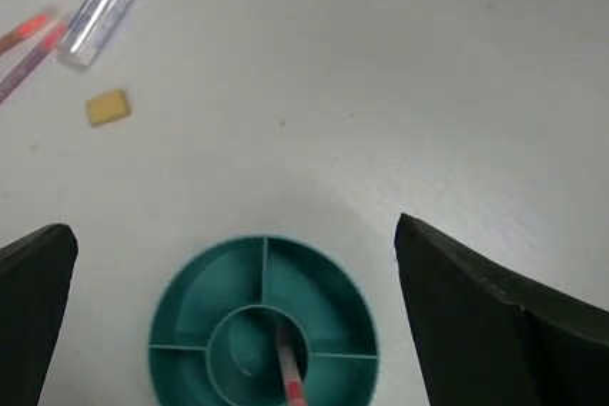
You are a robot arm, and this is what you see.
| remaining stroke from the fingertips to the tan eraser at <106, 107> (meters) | 0.27 |
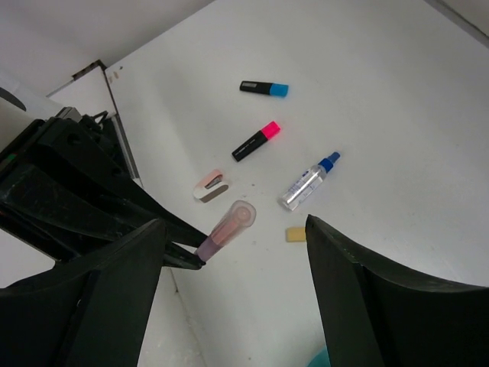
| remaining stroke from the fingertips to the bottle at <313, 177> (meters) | 0.26 |
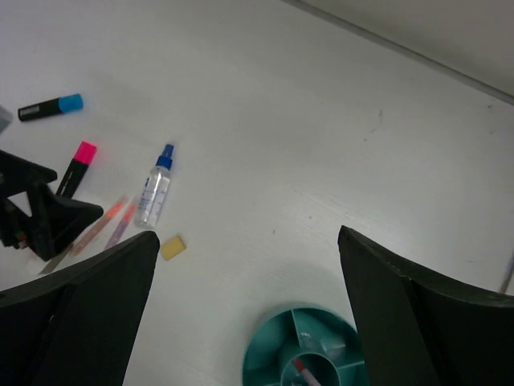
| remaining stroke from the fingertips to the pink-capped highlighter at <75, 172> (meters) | 0.26 |
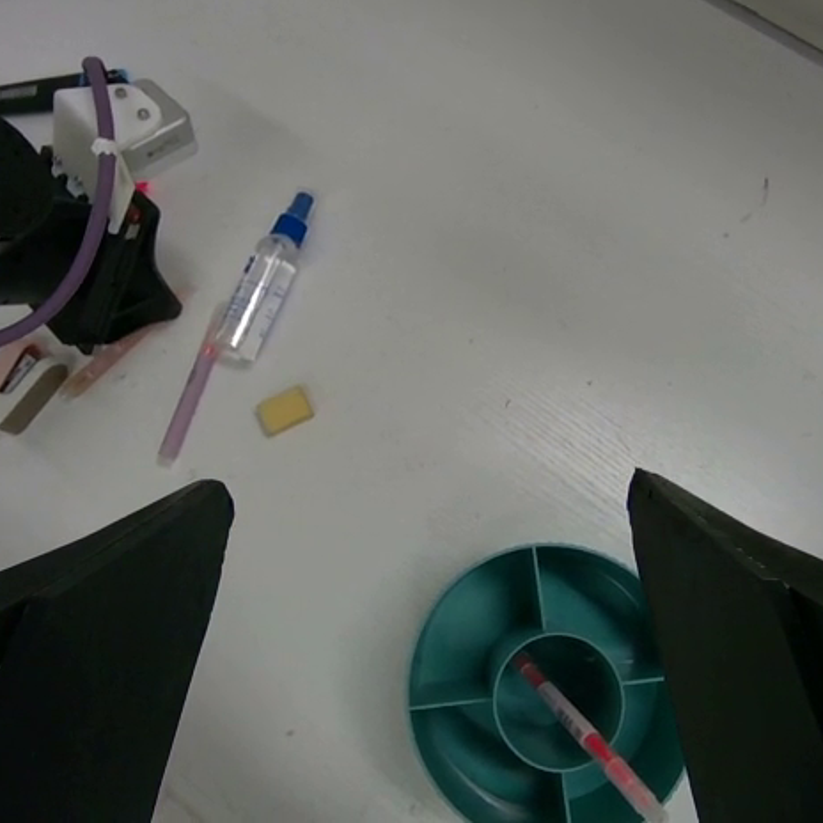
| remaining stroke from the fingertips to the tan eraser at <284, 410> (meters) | 0.22 |
